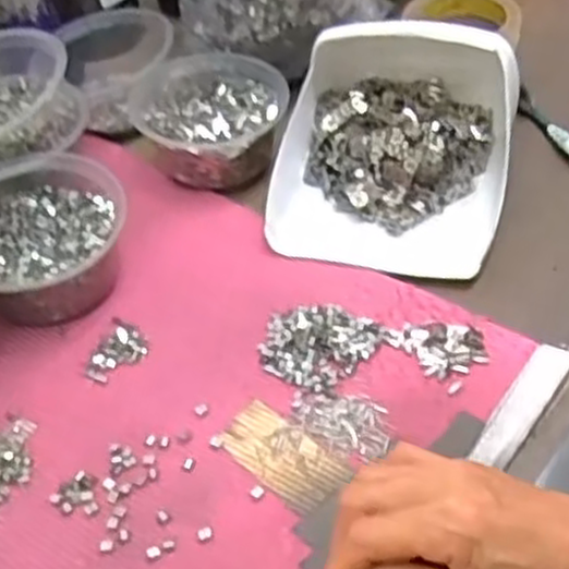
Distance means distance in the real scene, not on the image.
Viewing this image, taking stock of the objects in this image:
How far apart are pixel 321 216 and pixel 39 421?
8.98 inches

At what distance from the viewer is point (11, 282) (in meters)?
0.497

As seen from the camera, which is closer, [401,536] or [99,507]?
[401,536]

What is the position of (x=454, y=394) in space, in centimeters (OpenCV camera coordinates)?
(9.5, 6.1, 46.8)

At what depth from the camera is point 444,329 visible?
0.497m

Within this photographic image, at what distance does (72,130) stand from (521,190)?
311mm

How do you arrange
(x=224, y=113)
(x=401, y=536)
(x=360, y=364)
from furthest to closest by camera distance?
1. (x=224, y=113)
2. (x=360, y=364)
3. (x=401, y=536)

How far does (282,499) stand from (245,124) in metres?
0.276

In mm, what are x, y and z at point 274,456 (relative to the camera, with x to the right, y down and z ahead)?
(-6, 93, 456)

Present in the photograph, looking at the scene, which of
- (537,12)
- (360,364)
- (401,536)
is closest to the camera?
(401,536)

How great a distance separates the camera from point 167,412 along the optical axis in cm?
48.3

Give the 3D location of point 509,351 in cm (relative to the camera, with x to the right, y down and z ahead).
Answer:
(13.0, 3.9, 48.5)

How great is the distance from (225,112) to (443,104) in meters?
0.157

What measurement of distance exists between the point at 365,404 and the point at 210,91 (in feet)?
1.003

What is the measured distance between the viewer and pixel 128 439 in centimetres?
47.3

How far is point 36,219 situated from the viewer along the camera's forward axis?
0.564 meters

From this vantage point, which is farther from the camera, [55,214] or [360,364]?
[55,214]

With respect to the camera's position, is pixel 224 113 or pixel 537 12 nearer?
pixel 224 113

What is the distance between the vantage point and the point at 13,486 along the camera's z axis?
1.506 feet

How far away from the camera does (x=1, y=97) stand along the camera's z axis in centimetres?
62.1

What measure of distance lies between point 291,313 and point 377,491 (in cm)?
17.1

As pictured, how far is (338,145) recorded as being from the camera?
0.595m

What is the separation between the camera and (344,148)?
23.31 inches
